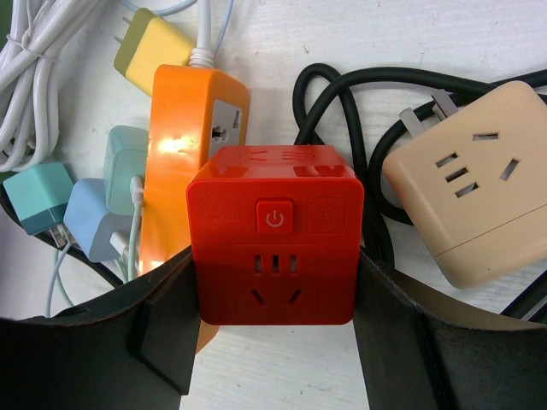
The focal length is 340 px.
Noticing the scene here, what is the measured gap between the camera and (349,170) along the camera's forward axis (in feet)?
0.38

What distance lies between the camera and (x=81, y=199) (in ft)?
0.73

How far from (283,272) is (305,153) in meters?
0.05

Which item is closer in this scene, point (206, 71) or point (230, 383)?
point (206, 71)

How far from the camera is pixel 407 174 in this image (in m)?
0.13

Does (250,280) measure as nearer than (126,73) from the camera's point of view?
Yes

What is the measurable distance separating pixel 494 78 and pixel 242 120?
0.13 metres

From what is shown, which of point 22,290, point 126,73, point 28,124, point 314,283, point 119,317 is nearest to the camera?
point 119,317

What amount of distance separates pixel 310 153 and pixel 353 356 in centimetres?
13.4

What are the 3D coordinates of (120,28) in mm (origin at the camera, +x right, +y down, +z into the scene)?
(-110, -125, 228)

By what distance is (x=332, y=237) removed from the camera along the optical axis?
115 millimetres

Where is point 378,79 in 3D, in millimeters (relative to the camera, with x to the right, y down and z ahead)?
(49, -66, 169)

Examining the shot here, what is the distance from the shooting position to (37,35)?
0.20 metres

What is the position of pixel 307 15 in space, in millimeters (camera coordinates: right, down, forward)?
(15, -108, 185)

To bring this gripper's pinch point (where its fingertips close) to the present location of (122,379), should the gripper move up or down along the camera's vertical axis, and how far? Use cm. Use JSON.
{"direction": "down", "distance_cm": 1.8}

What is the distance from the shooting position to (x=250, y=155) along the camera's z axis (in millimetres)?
140

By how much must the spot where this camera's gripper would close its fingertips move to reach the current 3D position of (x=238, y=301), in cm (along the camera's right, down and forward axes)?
(-1.4, 1.6, -2.4)

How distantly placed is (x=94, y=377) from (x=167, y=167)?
0.12 meters

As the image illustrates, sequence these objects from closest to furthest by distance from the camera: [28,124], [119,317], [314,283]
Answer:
[119,317], [314,283], [28,124]

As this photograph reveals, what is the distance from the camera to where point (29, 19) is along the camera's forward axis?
0.20 m

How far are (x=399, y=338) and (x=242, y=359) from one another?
0.581 ft

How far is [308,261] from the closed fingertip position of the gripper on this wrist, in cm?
3.3

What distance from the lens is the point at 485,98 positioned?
0.12m

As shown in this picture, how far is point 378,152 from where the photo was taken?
17.6 cm

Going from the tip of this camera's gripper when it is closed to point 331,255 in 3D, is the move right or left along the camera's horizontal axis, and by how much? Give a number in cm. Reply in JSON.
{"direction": "right", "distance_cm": 1.9}

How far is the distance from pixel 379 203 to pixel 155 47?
154mm

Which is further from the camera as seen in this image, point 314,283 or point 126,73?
point 126,73
